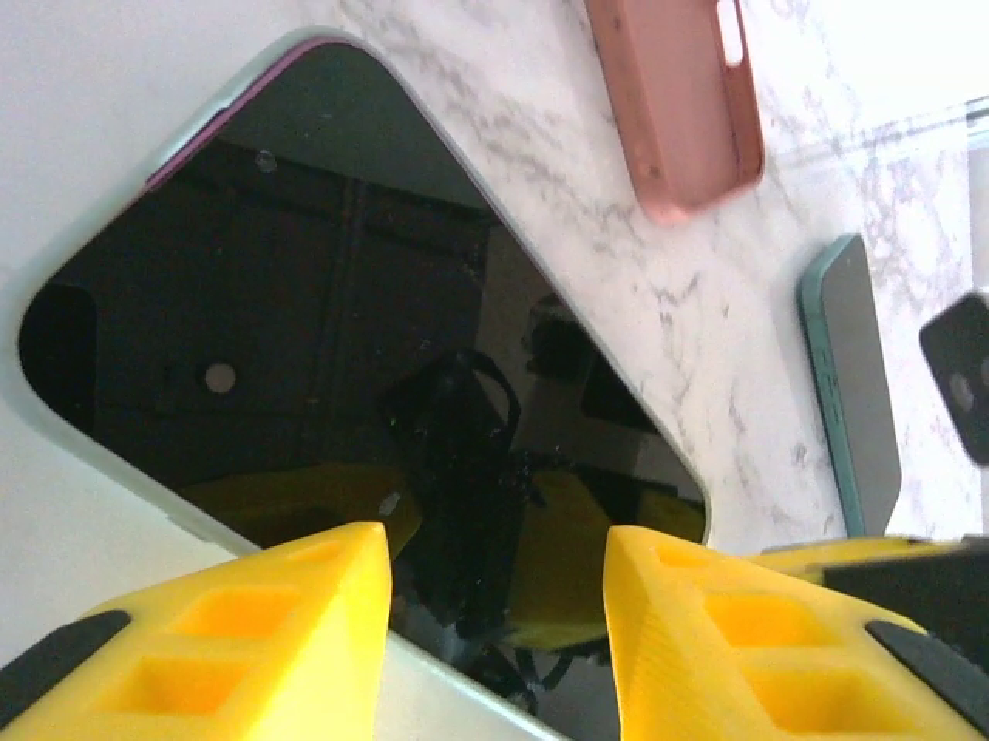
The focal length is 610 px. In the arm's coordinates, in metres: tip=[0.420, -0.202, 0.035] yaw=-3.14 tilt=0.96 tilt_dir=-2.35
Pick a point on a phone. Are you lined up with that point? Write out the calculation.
Phone: pixel (836, 301)
Spot straight below the gripper: (413, 537)
Offset right in the image ≈ 0.213 m
Offset up in the image ≈ 0.077 m
Image right, in the arm's axes = (cos(yaw), sin(yaw)) = (cos(-3.14), sin(-3.14)) = (-1.000, -0.002)
Image up, in the arm's axes = (-sin(yaw), cos(yaw)) = (0.002, -1.000)
Move = offset right × image right + offset up × image up = 0.213 × (-1.000, -0.002) + 0.077 × (0.002, -1.000) = (-0.213, -0.077) m
Goal = tip + move = (0.420, -0.202) + (-0.213, -0.077) = (0.207, -0.279) m
Length of the move = √((-0.213)² + (-0.077)²) = 0.226 m
Lined up (within 0.02 m)? 0.226 ≥ 0.02, so no
